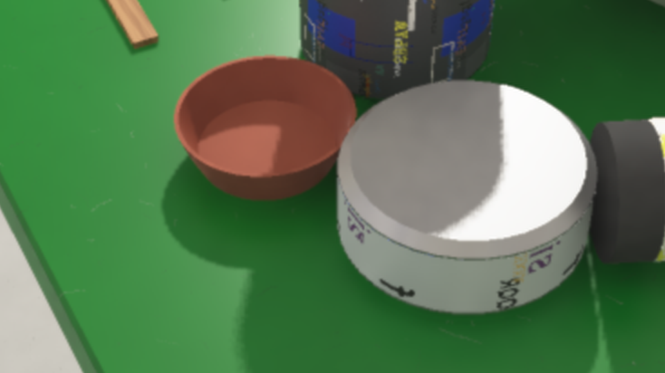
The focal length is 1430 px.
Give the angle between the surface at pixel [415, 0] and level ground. Around 90 deg
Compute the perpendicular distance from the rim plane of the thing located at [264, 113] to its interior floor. Around 1.6 cm
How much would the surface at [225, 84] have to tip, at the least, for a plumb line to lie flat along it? Around 21 deg
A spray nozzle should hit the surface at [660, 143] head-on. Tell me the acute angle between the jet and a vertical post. Around 5 deg
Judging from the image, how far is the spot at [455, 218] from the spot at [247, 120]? Around 11.4 cm
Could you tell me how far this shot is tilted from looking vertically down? Around 46 deg
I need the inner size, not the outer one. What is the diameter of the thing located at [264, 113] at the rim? Around 6.3 cm
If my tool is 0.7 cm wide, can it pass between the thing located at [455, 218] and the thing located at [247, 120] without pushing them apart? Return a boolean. False
